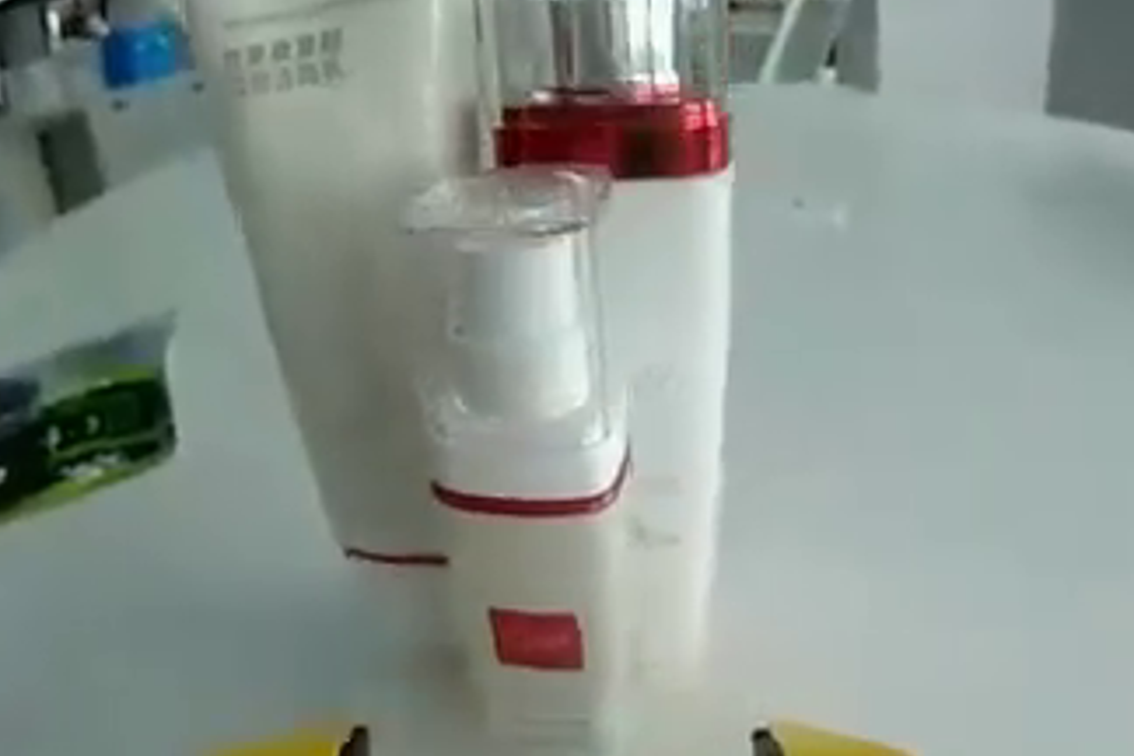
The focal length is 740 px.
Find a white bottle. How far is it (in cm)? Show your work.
Location: (523, 407)
Endpoints: (436, 472), (628, 454)
Size in the image = √((628 − 436)² + (472 − 454)²) = 193 px
True size ≈ 2.7 cm
Depth = focal length × true size / size in the image = 740 × 2.7 / 193 = 10.4 cm
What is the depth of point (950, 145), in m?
0.633
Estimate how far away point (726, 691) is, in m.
0.167
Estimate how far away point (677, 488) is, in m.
0.140
